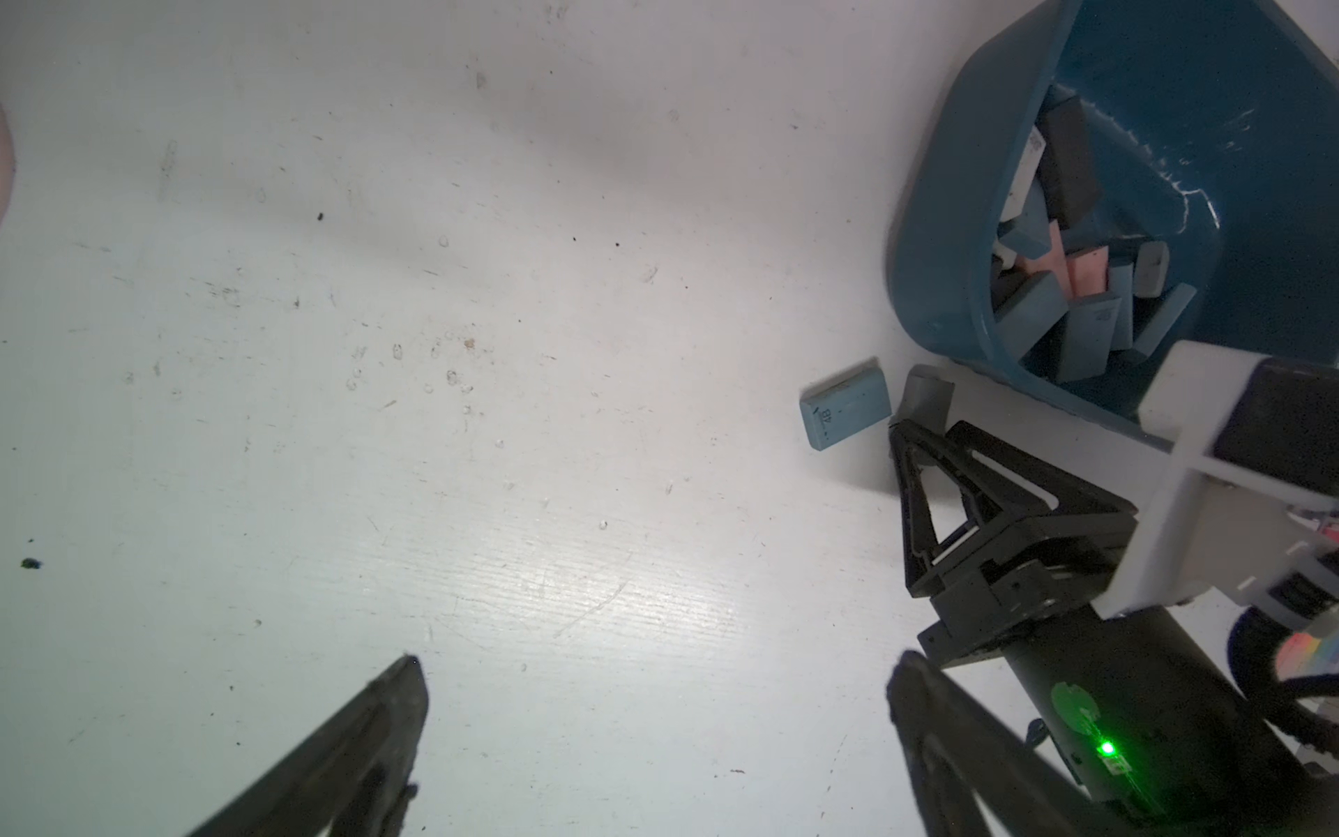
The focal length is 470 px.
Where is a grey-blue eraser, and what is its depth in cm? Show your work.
Pixel: (853, 405)
Opposite edges: (805, 427), (887, 388)
Apparent span = √((887 − 805)² + (427 − 388)²) = 91 px
True span ≈ 4.7 cm
Depth = focal length × true span ÷ apparent span = 470 × 4.7 ÷ 91 = 24.3 cm
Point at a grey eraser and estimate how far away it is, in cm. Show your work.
Pixel: (1090, 321)
Opposite edges: (1076, 380), (1095, 294)
Apparent span = √((1095 − 1076)² + (380 − 294)²) = 88 px
True span ≈ 4.5 cm
Depth = focal length × true span ÷ apparent span = 470 × 4.5 ÷ 88 = 24.0 cm
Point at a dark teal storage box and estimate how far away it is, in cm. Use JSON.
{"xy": [1206, 88], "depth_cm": 21.8}
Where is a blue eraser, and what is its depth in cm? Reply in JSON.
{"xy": [1025, 234], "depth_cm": 21.9}
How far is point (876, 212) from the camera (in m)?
0.230
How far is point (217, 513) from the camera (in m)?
0.184
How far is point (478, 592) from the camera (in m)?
0.216
